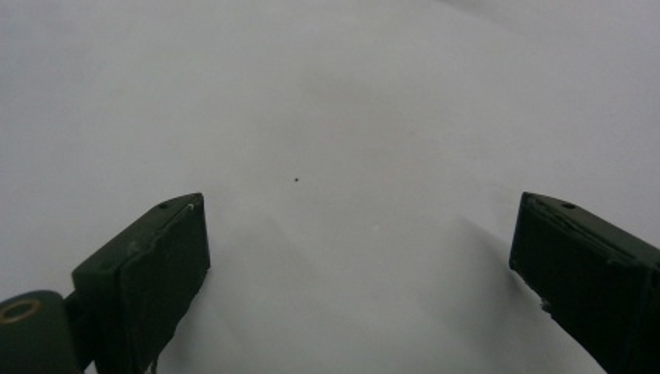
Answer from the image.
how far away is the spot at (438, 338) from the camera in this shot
approx. 9.3cm

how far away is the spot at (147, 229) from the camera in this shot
approx. 7.1cm

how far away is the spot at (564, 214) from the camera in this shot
approx. 7.5cm

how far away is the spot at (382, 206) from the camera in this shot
approx. 11.1cm

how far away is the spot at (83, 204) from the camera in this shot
approx. 10.9cm

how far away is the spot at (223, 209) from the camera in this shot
approx. 10.9cm

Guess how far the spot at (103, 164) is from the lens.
approx. 11.6cm

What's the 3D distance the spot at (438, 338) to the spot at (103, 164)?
approx. 12.2cm

